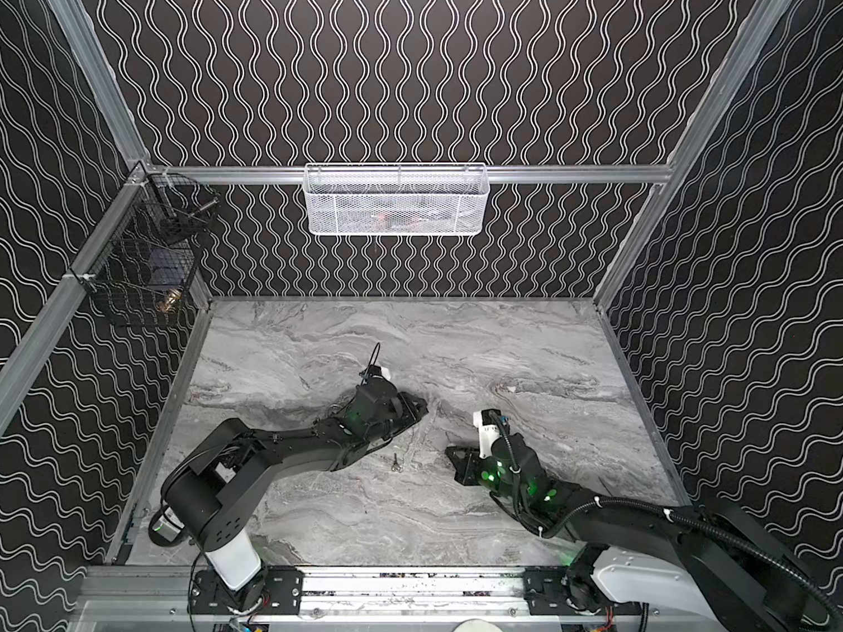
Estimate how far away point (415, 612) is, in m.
0.75
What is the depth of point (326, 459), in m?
0.61
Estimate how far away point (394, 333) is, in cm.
115.2
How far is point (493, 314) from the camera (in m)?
1.20
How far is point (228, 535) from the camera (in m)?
0.48
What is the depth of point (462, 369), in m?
1.08
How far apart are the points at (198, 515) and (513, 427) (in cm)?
71.8
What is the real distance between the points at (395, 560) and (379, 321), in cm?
61.1
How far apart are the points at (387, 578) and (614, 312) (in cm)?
97.1
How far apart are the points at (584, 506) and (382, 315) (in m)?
0.73
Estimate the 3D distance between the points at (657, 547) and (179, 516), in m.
0.56
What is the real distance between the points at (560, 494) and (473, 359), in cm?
49.2
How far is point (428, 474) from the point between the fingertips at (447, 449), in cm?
8.1
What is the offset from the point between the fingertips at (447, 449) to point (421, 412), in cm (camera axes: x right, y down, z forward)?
-5.6, -8.1, -2.0
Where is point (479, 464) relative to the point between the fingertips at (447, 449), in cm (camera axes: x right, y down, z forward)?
4.2, 0.3, -9.9
